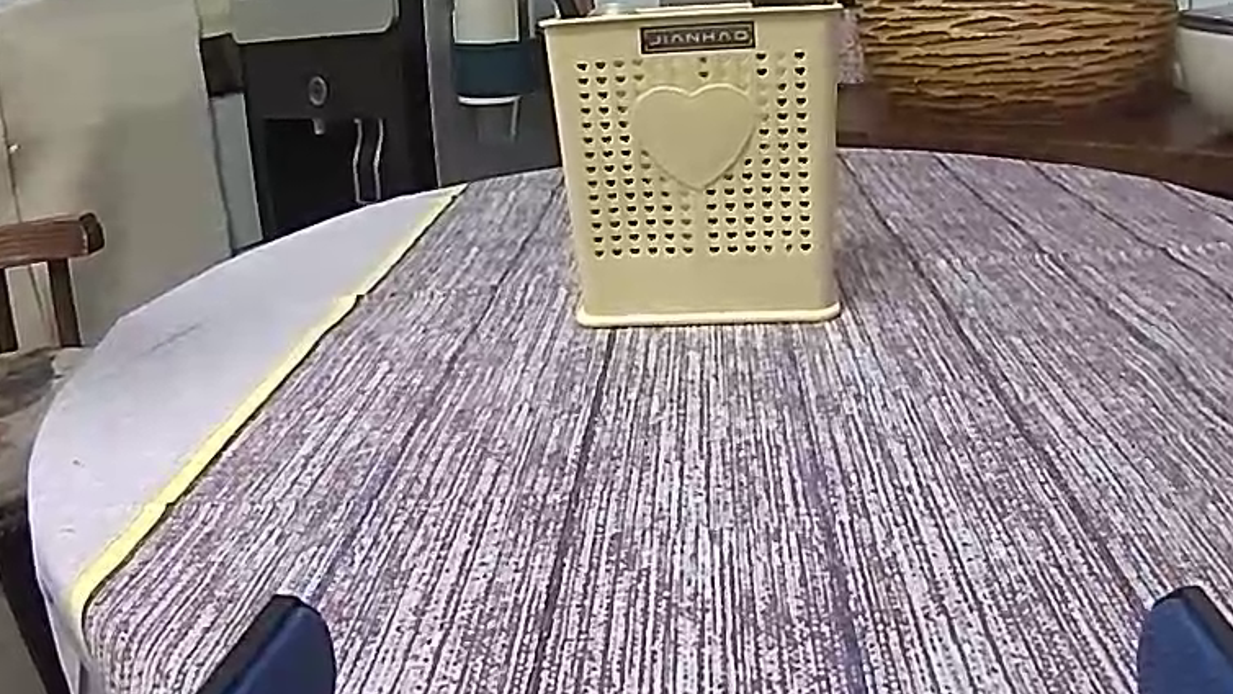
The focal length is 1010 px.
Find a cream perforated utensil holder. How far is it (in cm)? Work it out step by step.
Position in the image: (700, 175)
Edge pixels: (561, 167), (836, 160)
Apparent size = sqrt((836 - 561)^2 + (167 - 160)^2) = 275 px
True size ≈ 13.2 cm
Depth = focal length * true size / apparent size = 1010 * 13.2 / 275 = 48.5 cm
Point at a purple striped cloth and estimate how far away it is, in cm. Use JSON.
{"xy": [736, 648], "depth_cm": 26.0}
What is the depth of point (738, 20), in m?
0.45
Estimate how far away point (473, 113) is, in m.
1.11
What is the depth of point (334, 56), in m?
1.06
